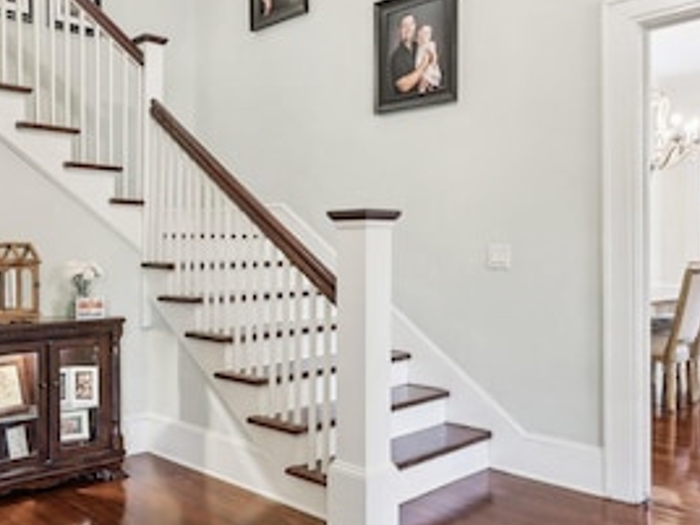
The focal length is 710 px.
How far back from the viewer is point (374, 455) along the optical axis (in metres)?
2.94

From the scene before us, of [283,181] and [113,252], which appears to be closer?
[113,252]

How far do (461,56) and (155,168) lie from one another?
72.7 inches

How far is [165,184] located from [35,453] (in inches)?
65.3

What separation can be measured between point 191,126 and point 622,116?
336 cm

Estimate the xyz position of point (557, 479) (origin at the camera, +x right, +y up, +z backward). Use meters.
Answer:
(1.00, -1.08, -3.72)

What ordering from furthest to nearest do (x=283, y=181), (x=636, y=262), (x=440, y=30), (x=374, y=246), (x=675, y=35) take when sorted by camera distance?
(x=675, y=35) → (x=283, y=181) → (x=440, y=30) → (x=636, y=262) → (x=374, y=246)

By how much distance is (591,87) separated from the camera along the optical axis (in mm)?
3625

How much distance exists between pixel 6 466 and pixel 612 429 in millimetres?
2858

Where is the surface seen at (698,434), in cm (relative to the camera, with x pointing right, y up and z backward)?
(213, -108, -477)

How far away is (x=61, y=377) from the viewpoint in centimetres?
339

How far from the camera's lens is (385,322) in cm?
296

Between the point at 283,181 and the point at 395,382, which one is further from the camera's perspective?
the point at 283,181

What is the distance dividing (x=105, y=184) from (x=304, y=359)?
4.88 feet

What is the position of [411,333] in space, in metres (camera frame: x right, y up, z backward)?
(0.33, -0.42, -4.33)

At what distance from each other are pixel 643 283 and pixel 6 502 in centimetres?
315

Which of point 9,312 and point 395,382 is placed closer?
point 9,312

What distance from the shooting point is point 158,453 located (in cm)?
406

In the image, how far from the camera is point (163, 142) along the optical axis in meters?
4.07

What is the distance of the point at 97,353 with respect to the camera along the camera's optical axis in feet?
11.5

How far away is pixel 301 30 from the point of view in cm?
492

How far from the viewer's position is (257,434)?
11.2 ft

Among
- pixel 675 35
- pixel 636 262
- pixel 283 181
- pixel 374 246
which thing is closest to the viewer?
pixel 374 246
